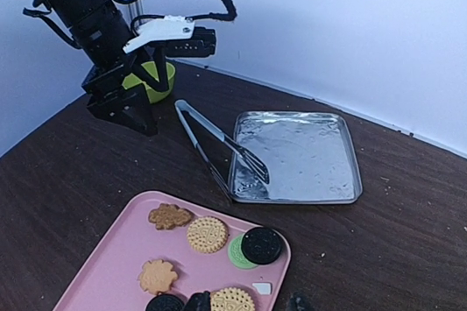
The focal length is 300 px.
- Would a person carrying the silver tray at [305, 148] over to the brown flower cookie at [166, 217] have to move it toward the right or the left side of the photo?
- left
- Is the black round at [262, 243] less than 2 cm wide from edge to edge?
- no
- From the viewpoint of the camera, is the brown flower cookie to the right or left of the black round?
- left
